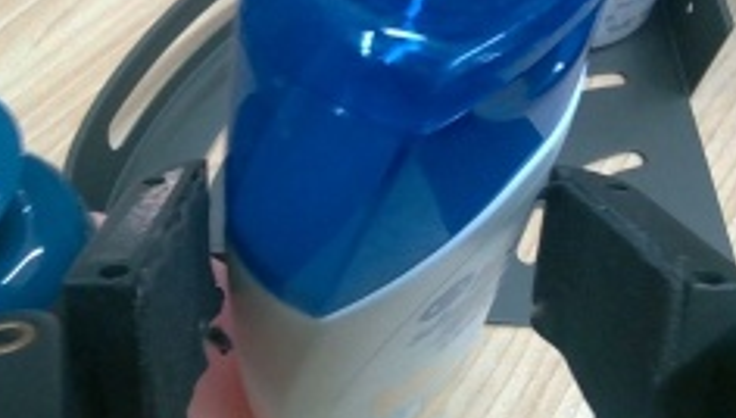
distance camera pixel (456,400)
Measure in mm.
210 mm
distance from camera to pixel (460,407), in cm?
20.9 cm
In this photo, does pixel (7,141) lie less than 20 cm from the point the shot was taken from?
yes
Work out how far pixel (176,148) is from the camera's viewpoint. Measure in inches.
10.0 in
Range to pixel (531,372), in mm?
216 mm
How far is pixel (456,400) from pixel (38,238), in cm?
14.9 cm
